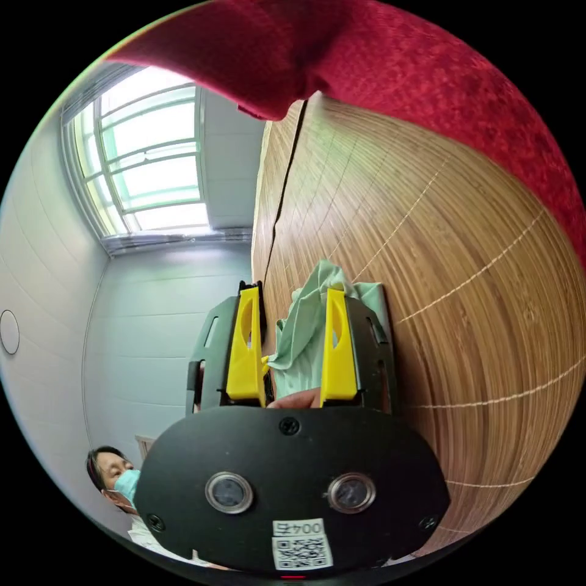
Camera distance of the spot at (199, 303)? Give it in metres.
~2.410 metres
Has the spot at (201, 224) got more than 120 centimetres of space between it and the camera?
Yes
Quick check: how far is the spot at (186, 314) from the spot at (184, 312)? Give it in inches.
~1.7 inches
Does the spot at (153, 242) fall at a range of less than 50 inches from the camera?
No
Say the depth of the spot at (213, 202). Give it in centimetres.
~227.4 centimetres
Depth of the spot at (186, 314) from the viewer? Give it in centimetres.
~228.2 centimetres
